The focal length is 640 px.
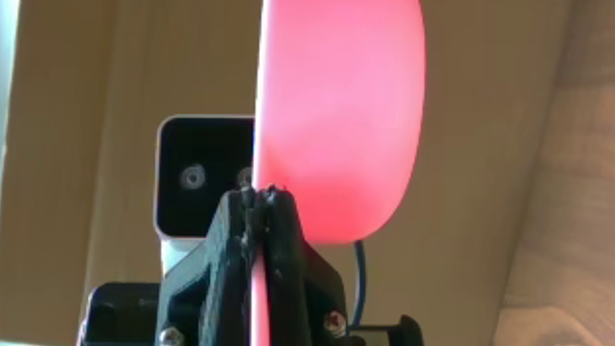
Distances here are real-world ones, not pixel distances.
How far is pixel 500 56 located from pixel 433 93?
102 millimetres

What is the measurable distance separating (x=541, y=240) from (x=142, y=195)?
549 millimetres

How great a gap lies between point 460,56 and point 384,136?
0.81m

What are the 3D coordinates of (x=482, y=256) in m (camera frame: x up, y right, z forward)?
(-0.120, 0.246, 0.955)

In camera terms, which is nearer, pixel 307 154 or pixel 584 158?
pixel 307 154

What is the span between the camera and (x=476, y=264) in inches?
37.64

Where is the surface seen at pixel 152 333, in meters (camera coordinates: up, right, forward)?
(-0.045, -0.044, 0.173)

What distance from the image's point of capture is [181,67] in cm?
87.6

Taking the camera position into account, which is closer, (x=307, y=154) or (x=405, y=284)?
(x=307, y=154)

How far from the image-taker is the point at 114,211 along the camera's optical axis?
2.951 feet

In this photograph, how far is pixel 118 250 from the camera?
909 mm

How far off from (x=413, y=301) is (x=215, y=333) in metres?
0.88

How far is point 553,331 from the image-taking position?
2.727ft

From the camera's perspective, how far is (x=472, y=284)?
0.96 meters

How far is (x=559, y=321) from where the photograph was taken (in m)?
0.83

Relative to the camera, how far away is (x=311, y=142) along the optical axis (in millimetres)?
125

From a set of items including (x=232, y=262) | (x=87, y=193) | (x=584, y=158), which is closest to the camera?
(x=232, y=262)

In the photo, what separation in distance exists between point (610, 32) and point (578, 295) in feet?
1.05

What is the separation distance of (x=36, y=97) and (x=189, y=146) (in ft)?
2.45

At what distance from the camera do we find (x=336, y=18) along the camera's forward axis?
0.419 feet

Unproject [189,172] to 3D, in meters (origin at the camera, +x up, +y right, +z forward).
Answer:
(0.000, -0.039, 0.207)

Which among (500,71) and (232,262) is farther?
(500,71)

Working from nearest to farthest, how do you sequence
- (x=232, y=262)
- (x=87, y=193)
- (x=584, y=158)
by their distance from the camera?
(x=232, y=262), (x=584, y=158), (x=87, y=193)
